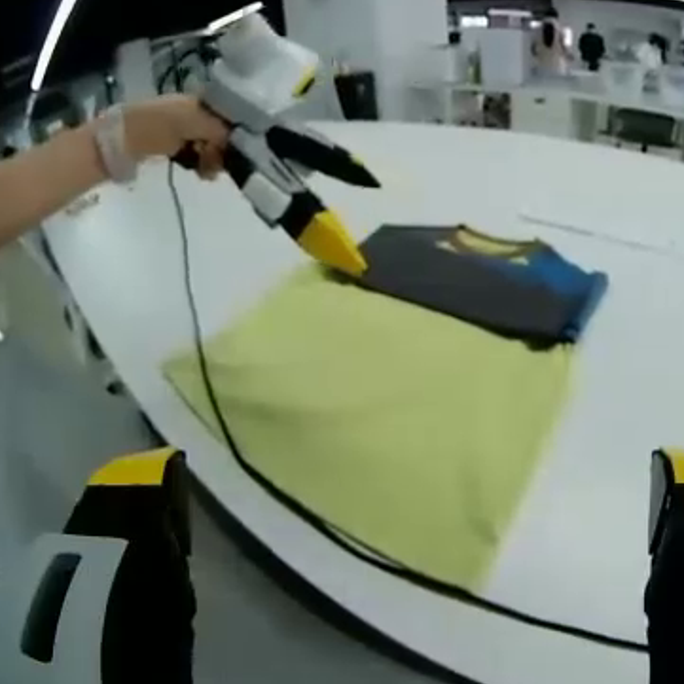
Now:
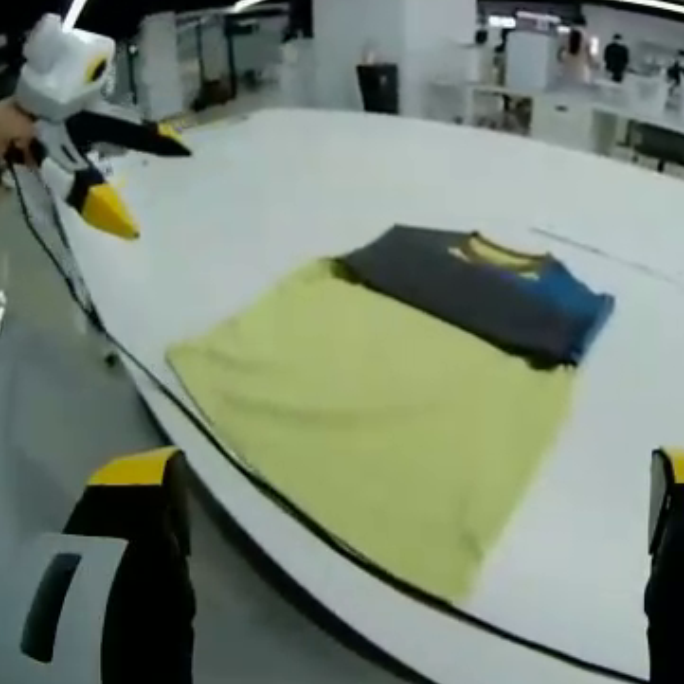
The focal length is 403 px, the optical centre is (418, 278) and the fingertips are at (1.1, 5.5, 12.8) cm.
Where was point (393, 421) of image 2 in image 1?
[392, 413]
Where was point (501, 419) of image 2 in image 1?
[501, 402]
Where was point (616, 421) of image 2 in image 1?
[619, 395]
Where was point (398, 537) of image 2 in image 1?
[408, 527]
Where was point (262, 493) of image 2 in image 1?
[267, 496]
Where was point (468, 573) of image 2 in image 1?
[483, 558]
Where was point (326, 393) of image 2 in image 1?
[324, 391]
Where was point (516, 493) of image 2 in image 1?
[524, 474]
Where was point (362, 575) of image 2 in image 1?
[373, 569]
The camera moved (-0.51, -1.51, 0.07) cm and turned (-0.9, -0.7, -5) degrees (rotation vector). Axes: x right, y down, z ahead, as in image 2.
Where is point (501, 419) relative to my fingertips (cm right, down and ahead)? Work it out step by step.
In image 1: (501, 402)
Lens distortion: too large to triangulate
Estimated depth ~ 32.4 cm
Right of the camera ~ 7.1 cm
Down from the camera ~ 12.0 cm
From the fingertips = (right, down, depth) - fingertips = (7.1, 12.0, 32.4) - (1.1, 5.5, 12.8) = (6.0, 6.5, 19.6) cm
If I closed now, would that point be between the fingertips? no
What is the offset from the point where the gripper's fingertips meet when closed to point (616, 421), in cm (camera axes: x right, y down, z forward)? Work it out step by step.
In image 1: (619, 395)
Lens distortion: too large to triangulate
Estimated depth ~ 31.4 cm
Right of the camera ~ 17.9 cm
Down from the camera ~ 12.8 cm
From the fingertips = (right, down, depth) - fingertips = (17.9, 12.8, 31.4) - (1.1, 5.5, 12.8) = (16.8, 7.3, 18.6) cm
If I closed now, would that point be between the fingertips? no
